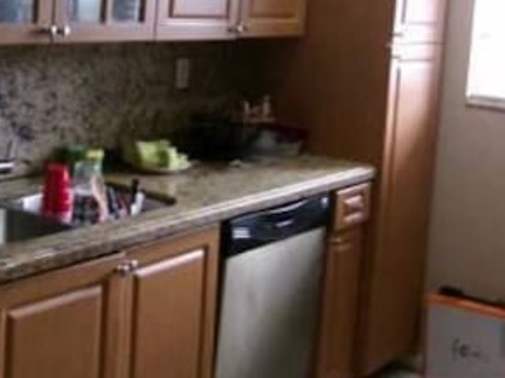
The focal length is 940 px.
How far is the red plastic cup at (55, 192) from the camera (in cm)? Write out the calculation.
Edges: (59, 162), (56, 220)
Real size ≈ 16.7 cm
Size in the image = √((59 − 56)² + (220 − 162)²) = 58 px
Distance = focal length × real size ÷ size in the image = 940 × 16.7 ÷ 58 = 270.7 cm
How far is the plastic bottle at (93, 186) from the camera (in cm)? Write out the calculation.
Edges: (85, 149), (92, 223)
Real size ≈ 22.0 cm
Size in the image = √((92 − 85)² + (223 − 149)²) = 74 px
Distance = focal length × real size ÷ size in the image = 940 × 22.0 ÷ 74 = 279.5 cm
